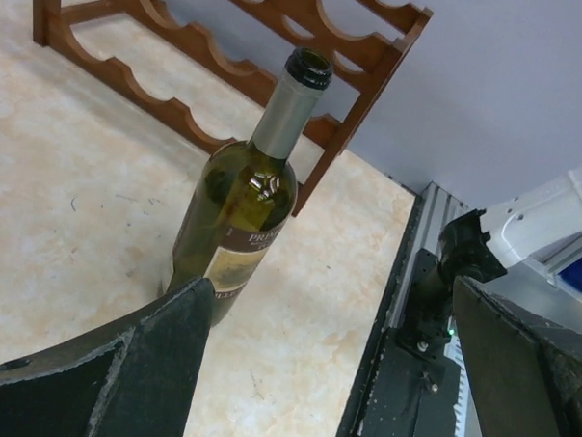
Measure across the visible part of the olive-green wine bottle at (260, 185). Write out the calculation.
Actual span ~ 6.8 cm
Edge pixels: (212, 156), (293, 206)
Span in pixels = sqrt((293 - 212)**2 + (206 - 156)**2) = 95 px
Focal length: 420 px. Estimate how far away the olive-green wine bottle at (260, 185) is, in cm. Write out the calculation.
Distance from the camera = focal length * actual span / span in pixels = 420 * 6.8 / 95 = 30.1 cm
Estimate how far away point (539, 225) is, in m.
0.457
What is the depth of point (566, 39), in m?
0.632
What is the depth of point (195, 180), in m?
0.544
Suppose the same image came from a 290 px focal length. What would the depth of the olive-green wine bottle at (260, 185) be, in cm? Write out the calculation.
Distance from the camera = focal length * actual span / span in pixels = 290 * 6.8 / 95 = 20.8 cm
